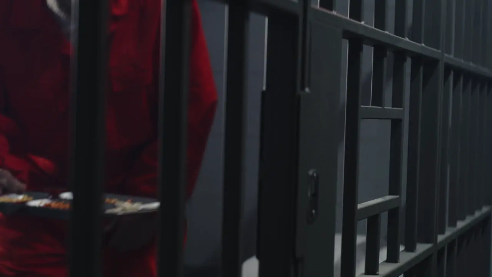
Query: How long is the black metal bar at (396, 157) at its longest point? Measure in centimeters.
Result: 49 centimeters
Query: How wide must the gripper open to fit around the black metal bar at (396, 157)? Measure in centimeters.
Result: 3 centimeters
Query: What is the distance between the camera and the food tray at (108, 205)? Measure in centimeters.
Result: 191 centimeters
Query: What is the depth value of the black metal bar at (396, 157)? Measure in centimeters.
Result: 210 centimeters
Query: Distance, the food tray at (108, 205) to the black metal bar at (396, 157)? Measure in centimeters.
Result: 68 centimeters
